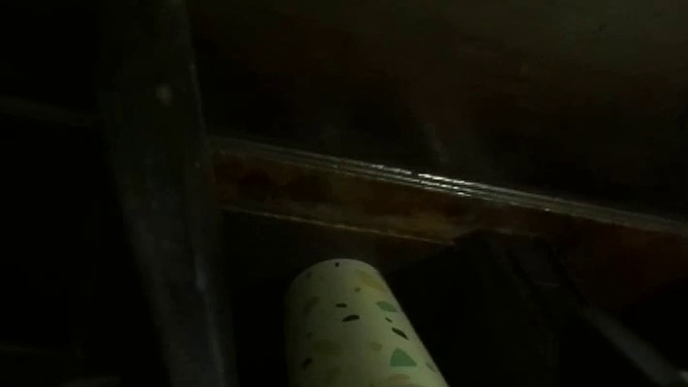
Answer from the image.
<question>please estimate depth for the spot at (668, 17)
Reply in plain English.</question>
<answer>The distance between the lens and the spot at (668, 17) is 0.361 m.</answer>
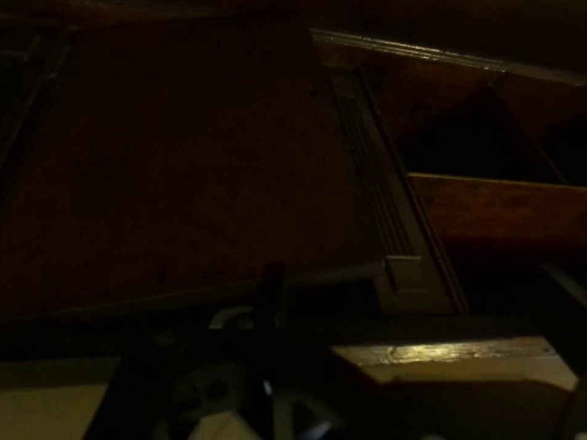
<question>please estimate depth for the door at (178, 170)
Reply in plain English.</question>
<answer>The distance between the lens and the door at (178, 170) is 0.209 m.</answer>
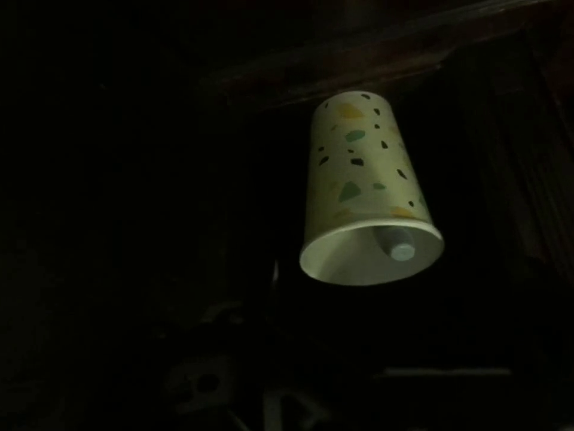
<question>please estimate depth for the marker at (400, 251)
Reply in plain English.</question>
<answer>The distance between the lens and the marker at (400, 251) is 0.244 m.</answer>
